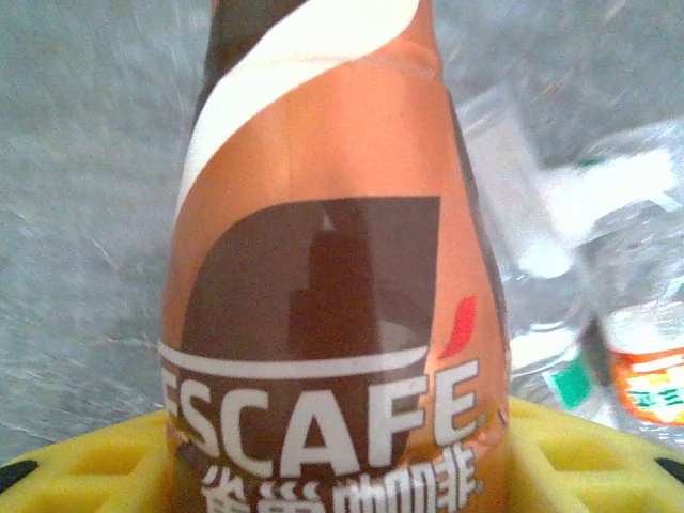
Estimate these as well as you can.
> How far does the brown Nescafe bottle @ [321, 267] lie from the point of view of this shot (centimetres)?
5.5
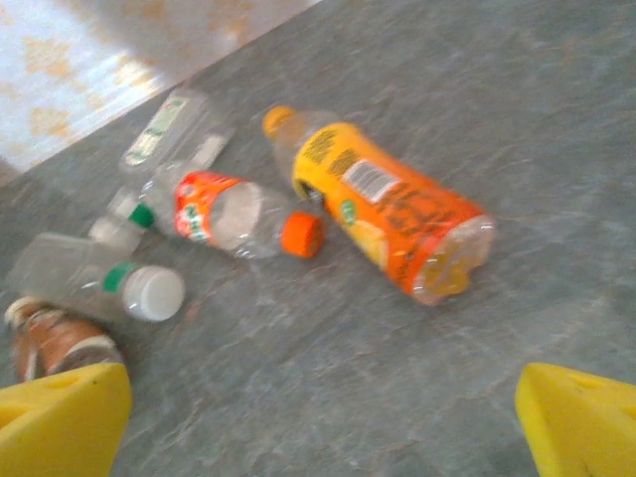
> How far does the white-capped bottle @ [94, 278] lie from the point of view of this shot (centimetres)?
30.1
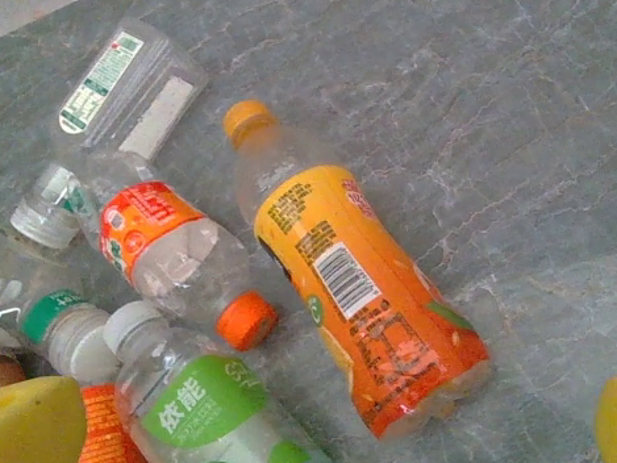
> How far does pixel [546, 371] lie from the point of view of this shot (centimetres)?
24.4
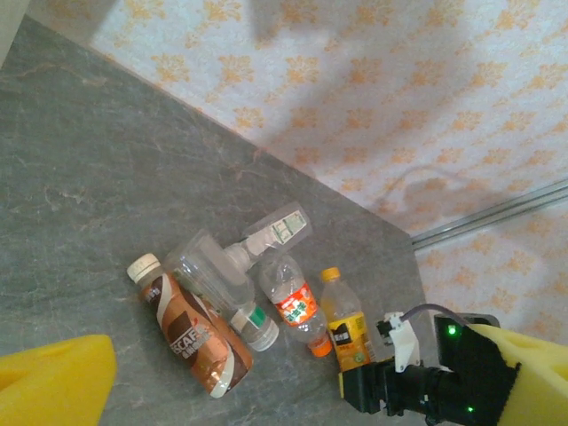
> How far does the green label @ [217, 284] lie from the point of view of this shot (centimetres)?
39.3
